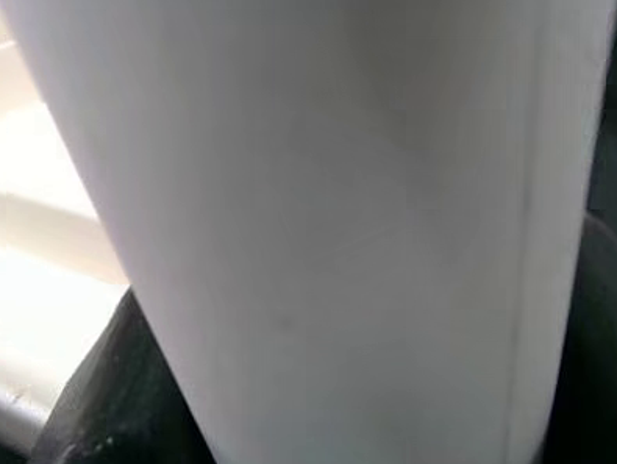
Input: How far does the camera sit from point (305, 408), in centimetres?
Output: About 5.6 centimetres
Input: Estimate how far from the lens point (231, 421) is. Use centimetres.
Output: About 6.0 centimetres
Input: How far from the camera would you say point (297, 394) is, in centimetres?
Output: About 5.6 centimetres
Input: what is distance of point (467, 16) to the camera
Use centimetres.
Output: About 4.9 centimetres
